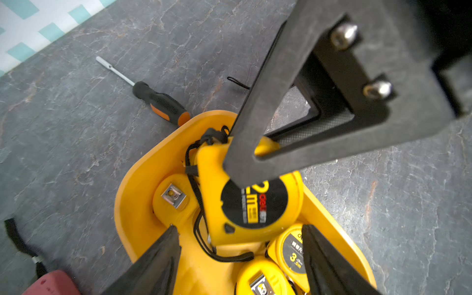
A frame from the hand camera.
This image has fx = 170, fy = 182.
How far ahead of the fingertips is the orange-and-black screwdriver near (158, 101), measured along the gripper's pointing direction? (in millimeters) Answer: around 168 millimeters
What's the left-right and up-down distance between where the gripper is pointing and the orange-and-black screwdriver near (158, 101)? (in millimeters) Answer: left: 112 millimeters, up: 32 millimeters
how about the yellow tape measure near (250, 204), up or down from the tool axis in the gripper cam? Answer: up
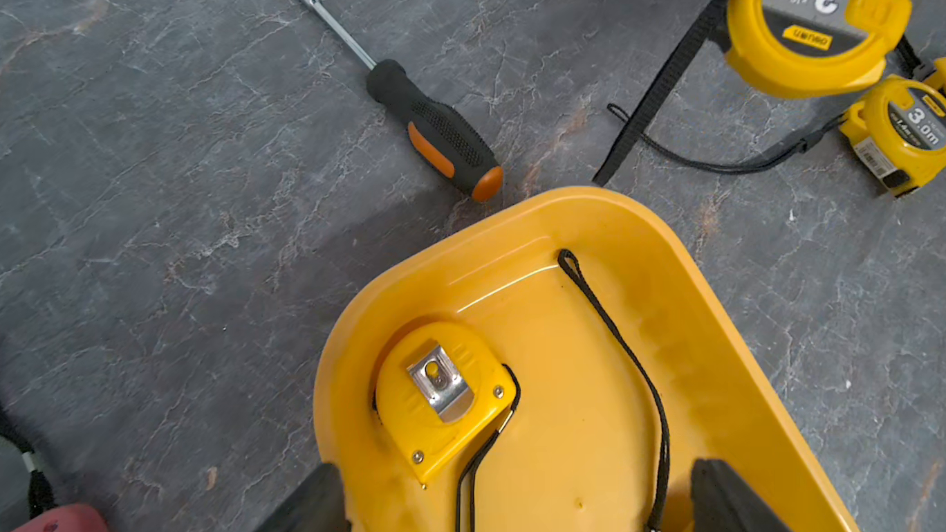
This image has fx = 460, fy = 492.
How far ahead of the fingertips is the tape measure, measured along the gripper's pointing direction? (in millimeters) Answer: around 92 millimeters
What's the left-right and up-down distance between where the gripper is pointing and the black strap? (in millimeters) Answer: left: 201 millimeters, down: 95 millimeters
